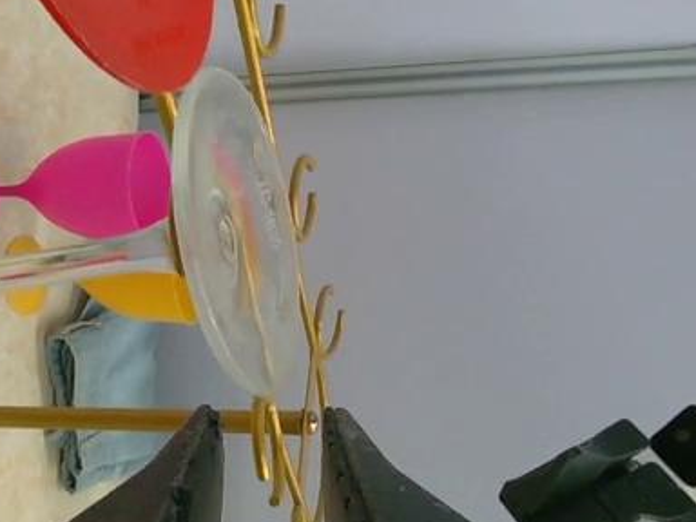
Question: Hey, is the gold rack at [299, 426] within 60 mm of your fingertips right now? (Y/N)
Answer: N

